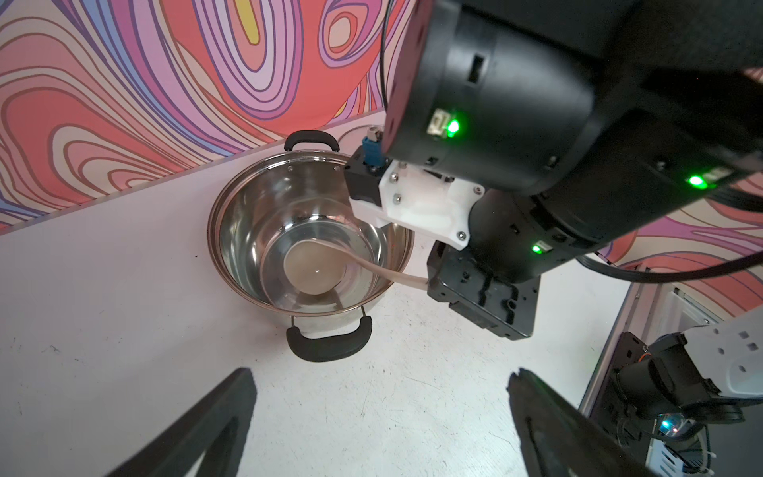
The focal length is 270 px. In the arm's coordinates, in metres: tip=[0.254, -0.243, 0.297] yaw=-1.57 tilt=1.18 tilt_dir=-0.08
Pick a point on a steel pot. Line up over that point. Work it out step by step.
Steel pot: at (226, 206)
Where the gripper would land: (339, 448)
Gap right in the image ~ -0.166 m
Gap up in the image ~ 0.212 m
Image right, in the arm's axes = (cos(yaw), sin(yaw)) = (cos(-1.57), sin(-1.57)) = (0.001, -1.000)
Image up, in the arm's axes = (-sin(yaw), cos(yaw)) = (1.000, 0.001)
Move = gap right * image right + gap up * image up = -0.166 * (0.001, -1.000) + 0.212 * (1.000, 0.001) = (0.212, 0.166) m
New position = tip + move = (0.254, -0.243) + (0.212, 0.166) = (0.466, -0.077) m
Length of the move = sqrt(0.212**2 + 0.166**2) = 0.269 m
Lined up to begin with (within 0.02 m)? 0.269 >= 0.02, so no
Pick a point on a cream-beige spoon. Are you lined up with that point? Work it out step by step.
Cream-beige spoon: at (314, 267)
Where the gripper would land: (339, 448)
Gap right in the image ~ -0.064 m
Gap up in the image ~ 0.223 m
Image right, in the arm's axes = (cos(yaw), sin(yaw)) = (cos(-1.57), sin(-1.57)) = (0.001, -1.000)
Image up, in the arm's axes = (-sin(yaw), cos(yaw)) = (1.000, 0.001)
Move = gap right * image right + gap up * image up = -0.064 * (0.001, -1.000) + 0.223 * (1.000, 0.001) = (0.223, 0.064) m
New position = tip + move = (0.254, -0.243) + (0.223, 0.064) = (0.477, -0.179) m
Length of the move = sqrt(0.223**2 + 0.064**2) = 0.232 m
Lined up (within 0.02 m)? 0.232 >= 0.02, so no
